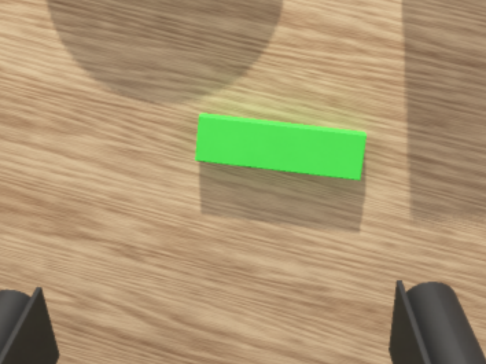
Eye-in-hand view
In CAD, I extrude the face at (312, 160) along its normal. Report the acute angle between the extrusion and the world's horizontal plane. about 90°
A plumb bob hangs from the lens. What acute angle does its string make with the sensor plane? about 76°
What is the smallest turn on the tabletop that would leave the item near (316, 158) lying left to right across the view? about 6°
